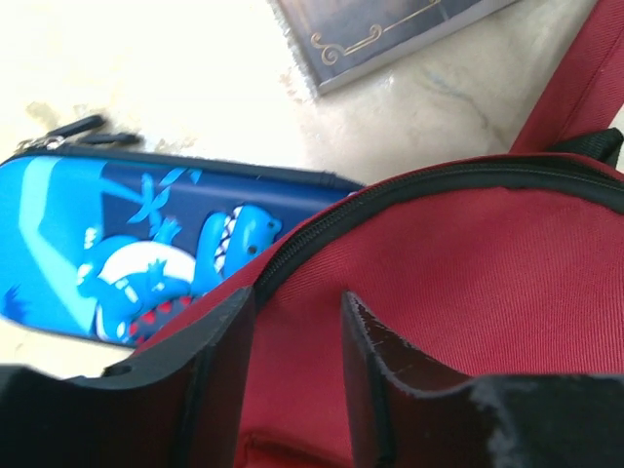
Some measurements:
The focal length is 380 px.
Prompt: Estimate the distance that separates the spot at <519, 69> and the pencil case at <128, 245>.
A) 38.3 centimeters B) 13.2 centimeters C) 22.5 centimeters
Response: C)

Prompt: what's the real distance the spot at <304, 192> to the spot at <113, 355>
A) 16.3 centimeters B) 27.1 centimeters
Response: A)

Prompt: How far into the scene is the spot at <134, 99>, counting from the camera?
A) 21.4 centimeters B) 11.6 centimeters
Response: A)

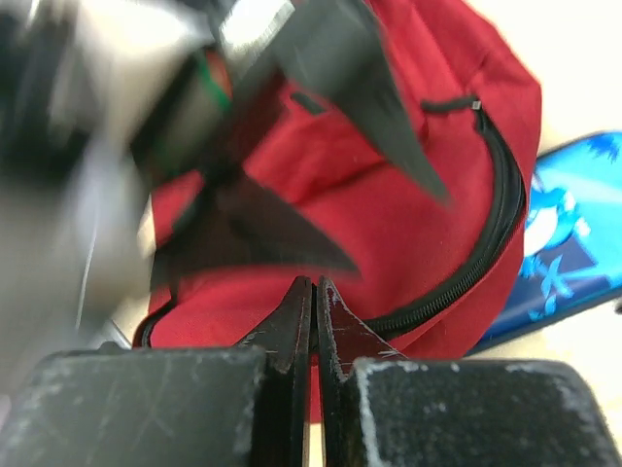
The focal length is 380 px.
Prompt: Estimate the distance that separates the dark zipper at <486, 253> and the bag at <389, 195>.
A) 9.0 centimeters B) 4.9 centimeters
Response: A)

Prompt: what's the real distance the spot at <193, 214> to the spot at <154, 263>
A) 3.1 centimeters B) 6.6 centimeters
Response: A)

Prompt: How far into the scene is the dark zipper at <486, 253>, counting from the camera?
A) 68.1 centimeters B) 22.3 centimeters C) 39.0 centimeters D) 118.9 centimeters
Response: B)

